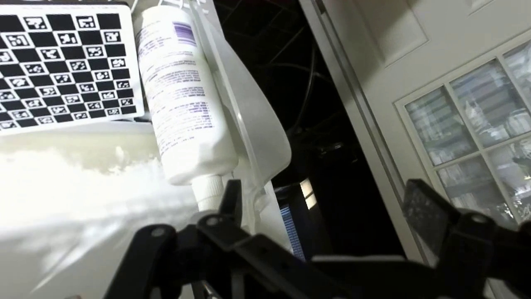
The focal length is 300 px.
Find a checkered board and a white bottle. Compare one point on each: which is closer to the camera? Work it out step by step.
Checkered board: pixel (71, 78), depth ≈ 34.9 cm
White bottle: pixel (194, 141), depth ≈ 30.9 cm
Depths: 30.9 < 34.9
Answer: white bottle
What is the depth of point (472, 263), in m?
0.09
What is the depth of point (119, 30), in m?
0.31
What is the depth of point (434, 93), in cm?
126.1
